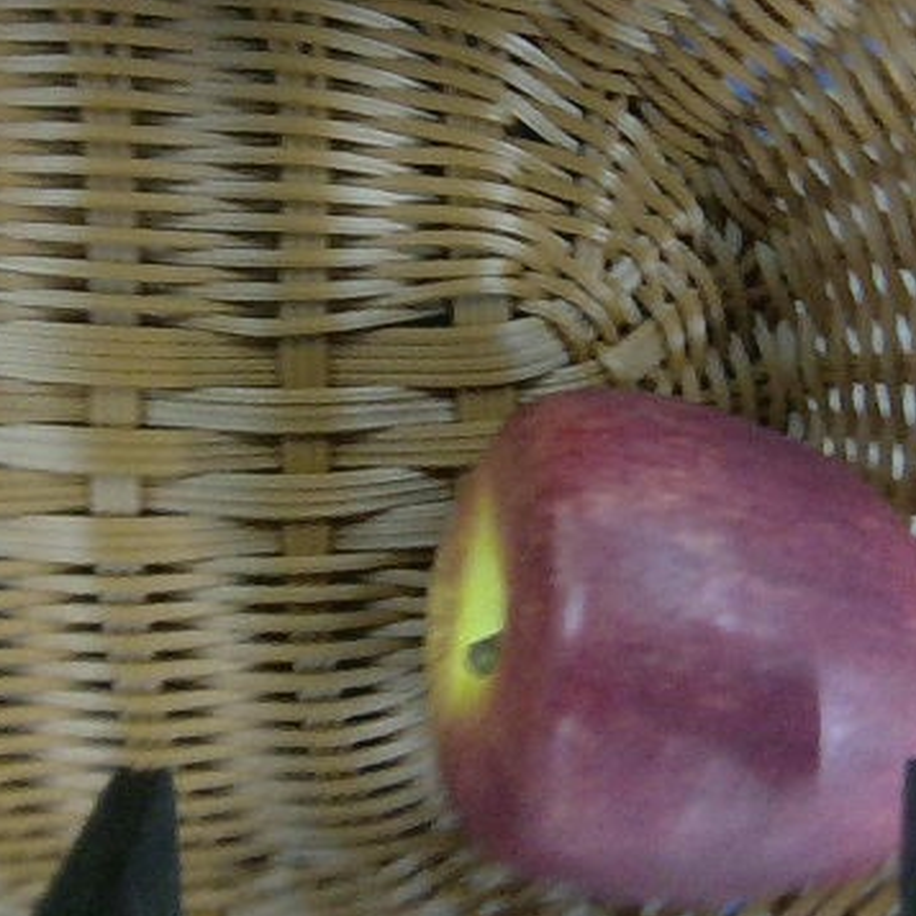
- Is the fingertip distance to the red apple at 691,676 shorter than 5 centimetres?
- Yes.
